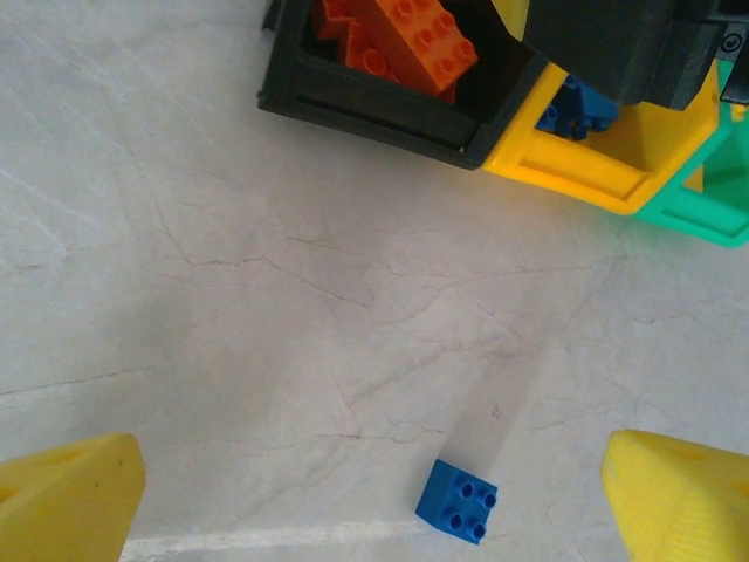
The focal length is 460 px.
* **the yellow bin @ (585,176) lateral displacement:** Right 0.13 meters.
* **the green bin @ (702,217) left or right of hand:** Right.
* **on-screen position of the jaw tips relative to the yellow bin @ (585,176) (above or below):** Below.
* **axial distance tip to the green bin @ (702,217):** 0.23 meters.
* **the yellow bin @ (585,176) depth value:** 0.26 meters.
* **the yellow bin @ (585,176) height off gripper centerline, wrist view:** Up 0.01 meters.
